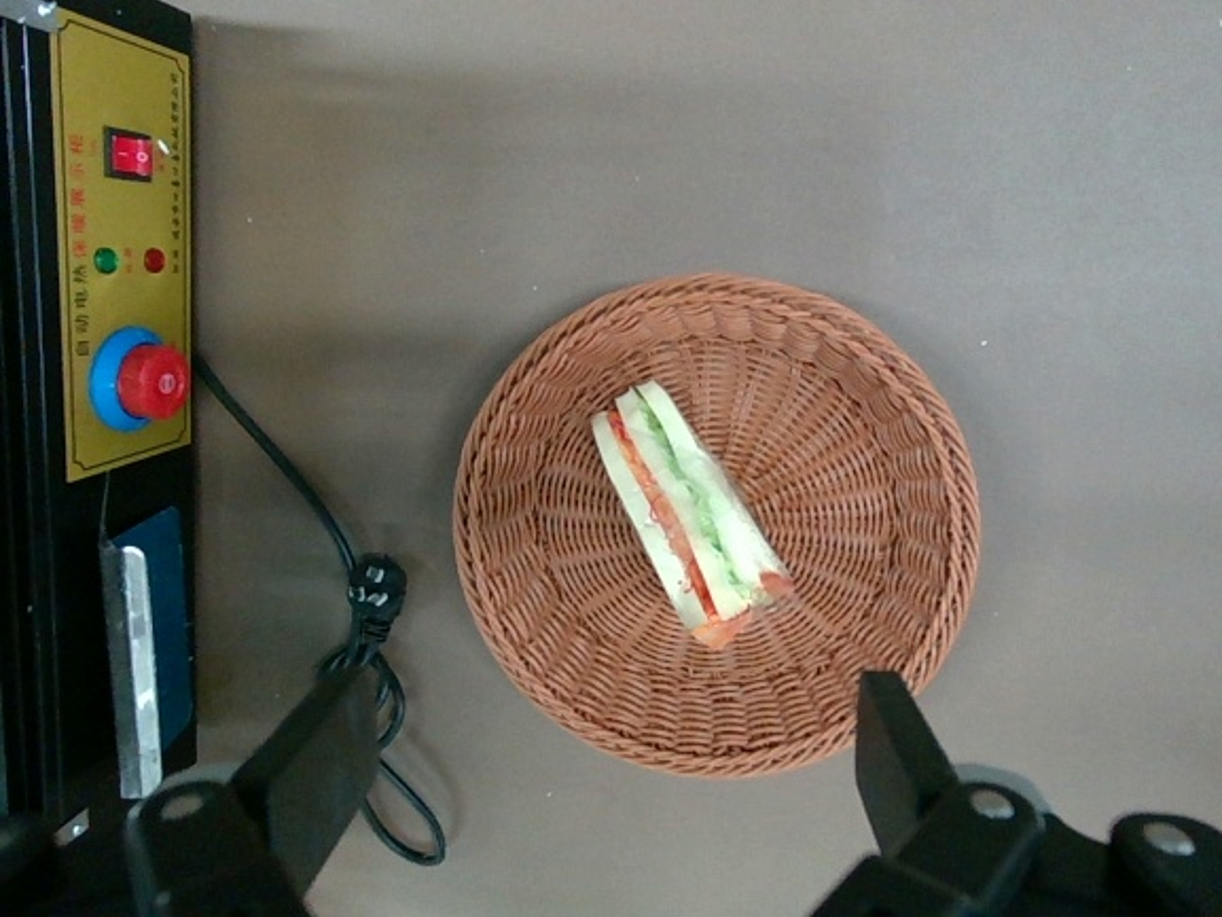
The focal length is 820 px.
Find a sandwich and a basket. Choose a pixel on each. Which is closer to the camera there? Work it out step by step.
Sandwich: pixel (683, 511), depth ≈ 41.7 cm
Basket: pixel (890, 433), depth ≈ 47.0 cm
Compare the depths: 41.7 < 47.0
Answer: sandwich
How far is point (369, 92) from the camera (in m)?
0.482
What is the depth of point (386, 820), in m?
0.575
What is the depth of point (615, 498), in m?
0.499
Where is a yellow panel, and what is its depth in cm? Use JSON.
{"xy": [96, 219], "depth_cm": 41.8}
